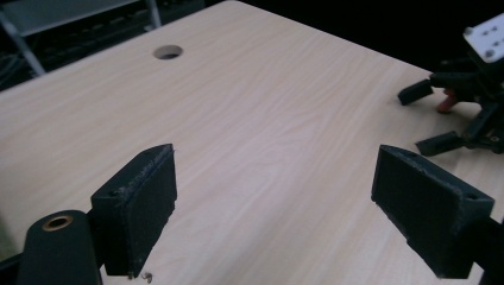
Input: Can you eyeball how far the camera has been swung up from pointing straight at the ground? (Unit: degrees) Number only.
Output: 41
